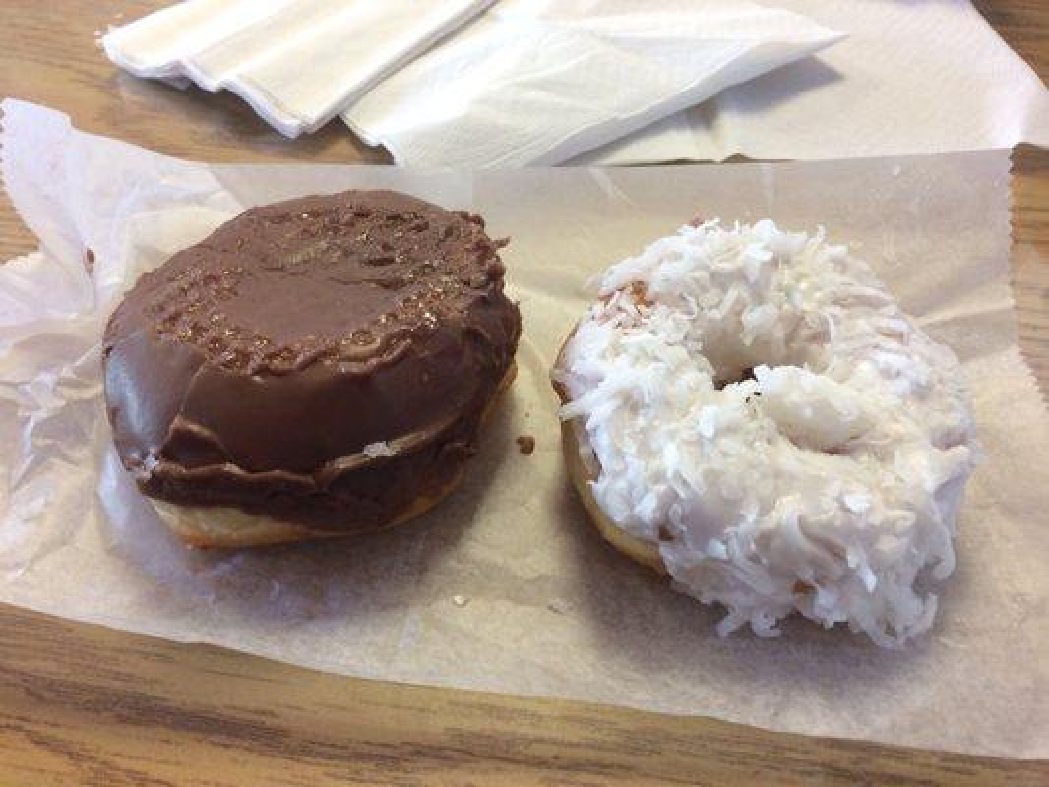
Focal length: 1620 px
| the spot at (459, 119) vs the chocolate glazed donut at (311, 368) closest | the chocolate glazed donut at (311, 368) |
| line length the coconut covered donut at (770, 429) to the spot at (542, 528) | 6 cm |
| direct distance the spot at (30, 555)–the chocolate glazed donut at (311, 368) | 8 cm |
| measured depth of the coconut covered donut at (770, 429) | 32 cm |
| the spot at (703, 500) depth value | 31 cm |
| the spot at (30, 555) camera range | 34 cm |
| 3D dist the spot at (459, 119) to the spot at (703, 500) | 16 cm |
